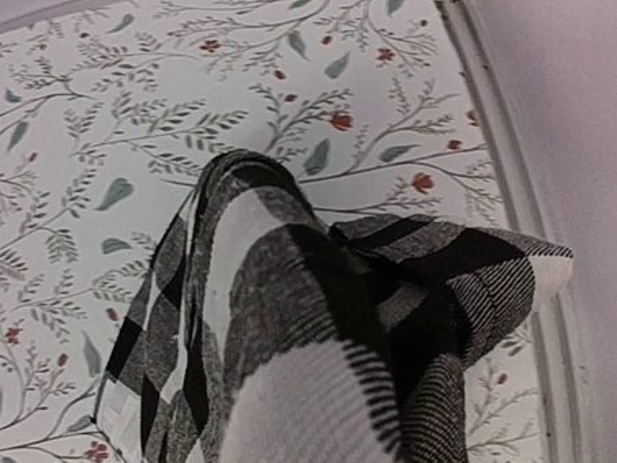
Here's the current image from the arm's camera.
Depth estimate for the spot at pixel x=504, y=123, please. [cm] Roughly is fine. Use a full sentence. The estimated depth of the spot at pixel x=504, y=123 from the camera is 34 cm.
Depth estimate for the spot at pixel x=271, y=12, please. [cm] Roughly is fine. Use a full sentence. The estimated depth of the spot at pixel x=271, y=12 from the camera is 36 cm.
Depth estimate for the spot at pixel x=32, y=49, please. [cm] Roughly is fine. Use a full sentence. The estimated depth of the spot at pixel x=32, y=49 from the camera is 36 cm.
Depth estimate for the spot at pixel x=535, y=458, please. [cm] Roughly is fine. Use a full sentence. The estimated depth of the spot at pixel x=535, y=458 from the camera is 27 cm.
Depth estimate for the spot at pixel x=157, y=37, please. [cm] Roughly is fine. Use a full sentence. The estimated depth of the spot at pixel x=157, y=37 from the camera is 36 cm.
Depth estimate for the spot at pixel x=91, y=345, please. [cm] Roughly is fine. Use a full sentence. The estimated depth of the spot at pixel x=91, y=345 from the camera is 29 cm.
